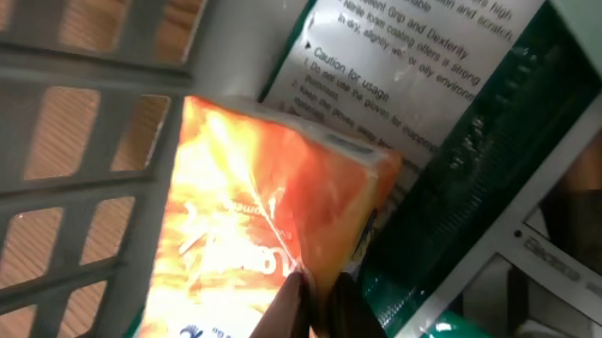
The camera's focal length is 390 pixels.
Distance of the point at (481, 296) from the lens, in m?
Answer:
0.094m
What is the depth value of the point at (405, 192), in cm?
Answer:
10.0cm
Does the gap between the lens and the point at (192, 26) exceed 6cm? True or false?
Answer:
true
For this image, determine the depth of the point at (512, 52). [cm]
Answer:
8.4cm
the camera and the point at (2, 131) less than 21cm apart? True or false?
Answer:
true
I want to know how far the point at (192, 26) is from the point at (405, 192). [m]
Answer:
0.074m
